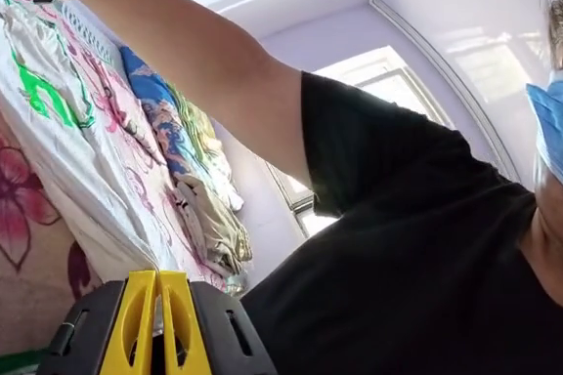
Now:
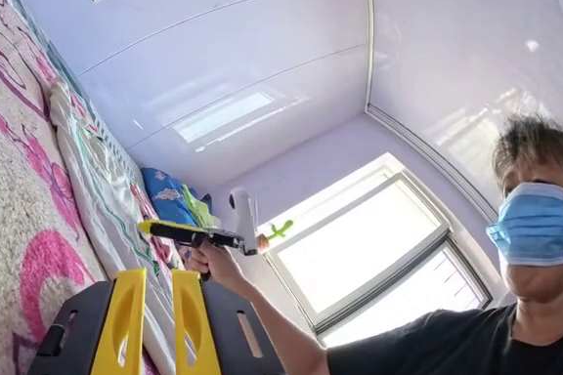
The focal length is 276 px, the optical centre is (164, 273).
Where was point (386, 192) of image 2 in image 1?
[383, 84]
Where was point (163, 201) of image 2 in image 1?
[140, 77]
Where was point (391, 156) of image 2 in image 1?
[393, 51]
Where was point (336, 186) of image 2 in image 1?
[330, 71]
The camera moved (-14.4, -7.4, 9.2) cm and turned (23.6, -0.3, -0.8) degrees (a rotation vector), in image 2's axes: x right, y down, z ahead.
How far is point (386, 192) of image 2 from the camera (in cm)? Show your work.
Same point in image 1: (383, 84)
Lens distortion: too large to triangulate
Depth by eye ≈ 221.3 cm
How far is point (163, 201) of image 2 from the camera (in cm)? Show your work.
Same point in image 1: (140, 77)
Lens distortion: too large to triangulate
Depth by eye ≈ 199.5 cm
